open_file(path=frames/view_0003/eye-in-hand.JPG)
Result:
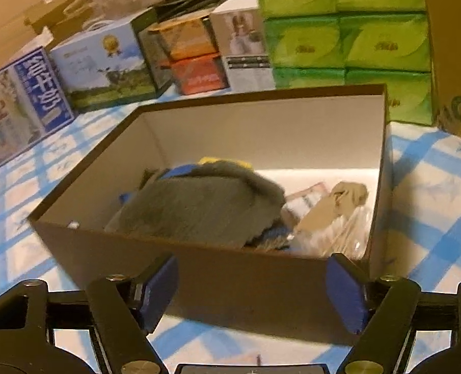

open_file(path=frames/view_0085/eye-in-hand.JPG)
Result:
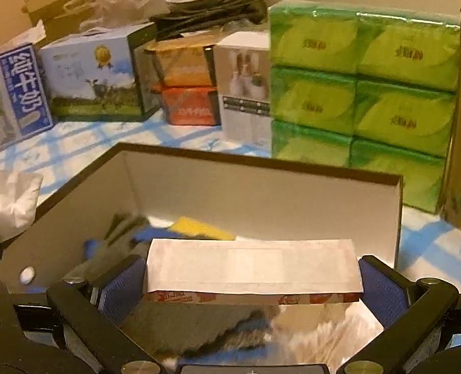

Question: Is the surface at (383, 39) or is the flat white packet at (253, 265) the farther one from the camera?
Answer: The surface at (383, 39)

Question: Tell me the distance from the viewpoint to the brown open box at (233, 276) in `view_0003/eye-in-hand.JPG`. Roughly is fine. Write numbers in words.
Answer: Twenty-seven centimetres

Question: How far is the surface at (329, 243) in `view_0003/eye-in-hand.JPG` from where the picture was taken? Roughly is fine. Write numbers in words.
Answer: Thirty-five centimetres

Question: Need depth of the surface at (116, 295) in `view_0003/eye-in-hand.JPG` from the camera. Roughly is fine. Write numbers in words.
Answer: Nine centimetres

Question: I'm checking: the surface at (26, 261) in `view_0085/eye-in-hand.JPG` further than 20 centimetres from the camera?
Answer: Yes

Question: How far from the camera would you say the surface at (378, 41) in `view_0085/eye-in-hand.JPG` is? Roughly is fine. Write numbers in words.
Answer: Forty-one centimetres

